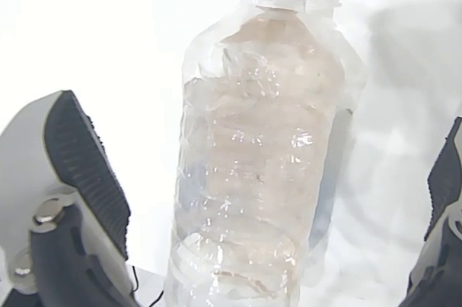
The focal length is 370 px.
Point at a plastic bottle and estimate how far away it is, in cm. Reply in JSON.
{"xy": [262, 87], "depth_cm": 13.6}
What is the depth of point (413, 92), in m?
0.167
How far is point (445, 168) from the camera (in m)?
0.113
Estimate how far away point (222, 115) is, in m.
0.139
